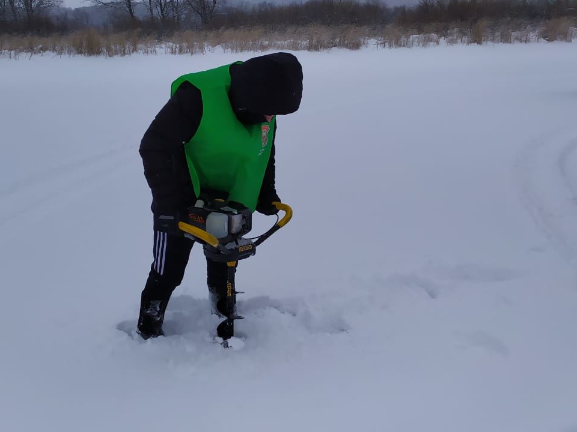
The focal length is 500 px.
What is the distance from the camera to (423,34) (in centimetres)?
1767

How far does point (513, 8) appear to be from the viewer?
22.9 metres

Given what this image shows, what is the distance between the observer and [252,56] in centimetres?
1279

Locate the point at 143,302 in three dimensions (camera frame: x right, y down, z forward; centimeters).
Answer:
(-62, 37, 214)

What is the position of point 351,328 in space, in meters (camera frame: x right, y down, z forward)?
(0.30, 0.53, 2.33)

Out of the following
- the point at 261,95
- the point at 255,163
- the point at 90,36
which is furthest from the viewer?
the point at 90,36

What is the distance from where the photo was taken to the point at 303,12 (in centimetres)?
2454

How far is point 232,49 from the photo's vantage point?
1329cm

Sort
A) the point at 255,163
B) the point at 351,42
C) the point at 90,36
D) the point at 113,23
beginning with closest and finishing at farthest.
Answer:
the point at 255,163
the point at 90,36
the point at 351,42
the point at 113,23

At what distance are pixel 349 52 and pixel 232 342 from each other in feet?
40.9

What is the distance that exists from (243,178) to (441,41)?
15903mm

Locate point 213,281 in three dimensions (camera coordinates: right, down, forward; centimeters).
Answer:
(-36, 31, 239)

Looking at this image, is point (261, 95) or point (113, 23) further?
point (113, 23)

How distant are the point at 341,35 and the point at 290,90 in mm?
14484

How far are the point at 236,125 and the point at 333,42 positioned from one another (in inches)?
535

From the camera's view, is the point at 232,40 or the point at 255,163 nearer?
the point at 255,163

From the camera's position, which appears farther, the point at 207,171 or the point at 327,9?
the point at 327,9

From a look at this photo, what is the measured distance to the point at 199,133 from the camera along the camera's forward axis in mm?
1765

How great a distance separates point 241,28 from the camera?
1917cm

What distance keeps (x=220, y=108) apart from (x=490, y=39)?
16.2 m

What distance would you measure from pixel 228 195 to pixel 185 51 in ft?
39.7

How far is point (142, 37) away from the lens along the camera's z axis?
54.7 ft

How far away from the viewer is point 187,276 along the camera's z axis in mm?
2782
